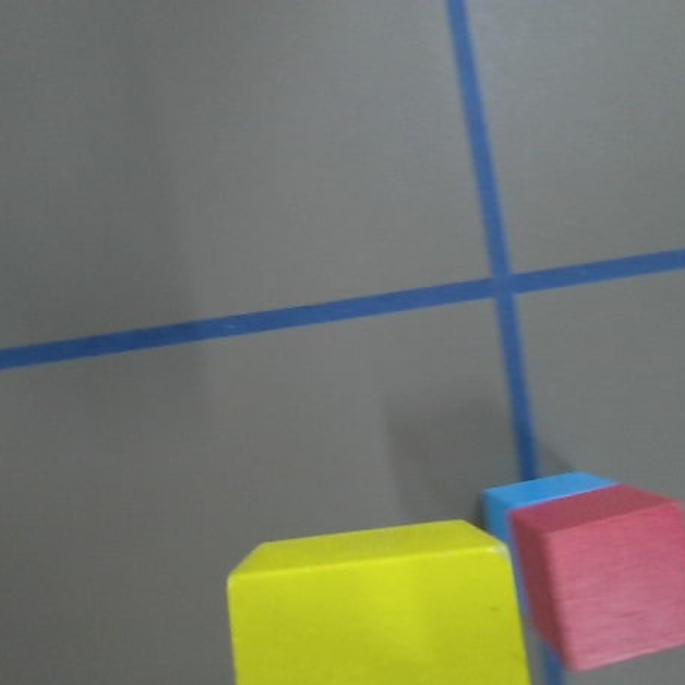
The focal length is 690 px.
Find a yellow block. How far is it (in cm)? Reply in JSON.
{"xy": [385, 621], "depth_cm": 13.1}
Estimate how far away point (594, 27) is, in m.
0.353
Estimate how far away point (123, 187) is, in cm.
34.3
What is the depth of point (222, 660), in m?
0.337
